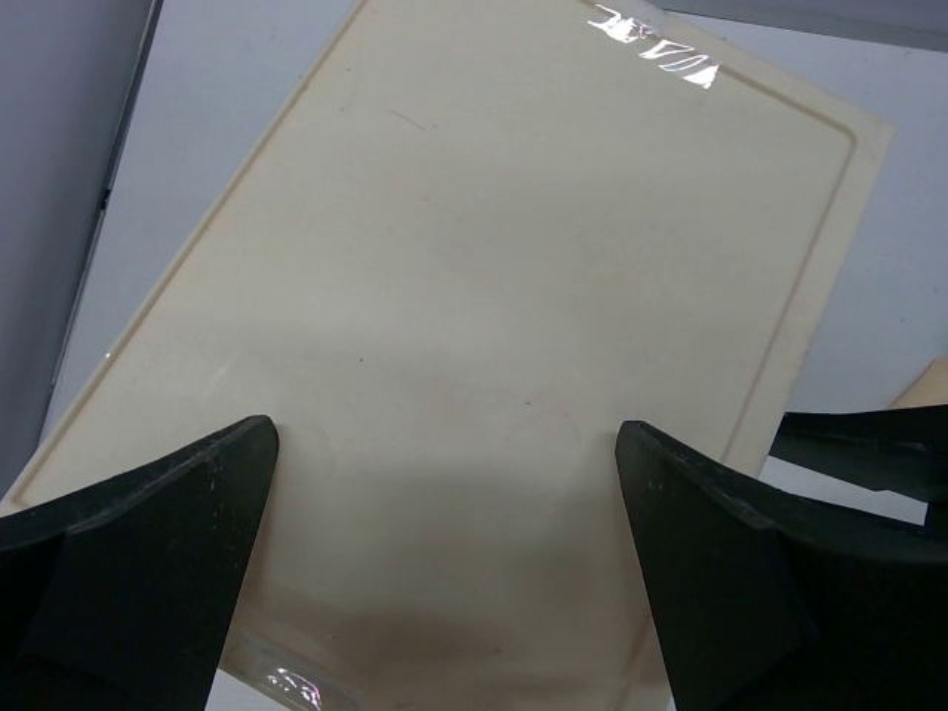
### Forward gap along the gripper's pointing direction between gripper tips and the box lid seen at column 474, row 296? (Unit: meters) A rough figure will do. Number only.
0.04

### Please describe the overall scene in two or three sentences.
A large, cream-coloured, lid-like panel with a ridge near its edges lies at an angle on a pale grey or white surface, with shiny clear tape at its top and bottom edges. Two black gripper fingers extend into view from the lower left and lower right. Another dark object and a small part of a tan item are visible at the right edge.

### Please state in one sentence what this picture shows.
The picture shows a flat, cream-coloured panel with a raised rim, resting on a pale surface with dark gripper fingers in front of it.

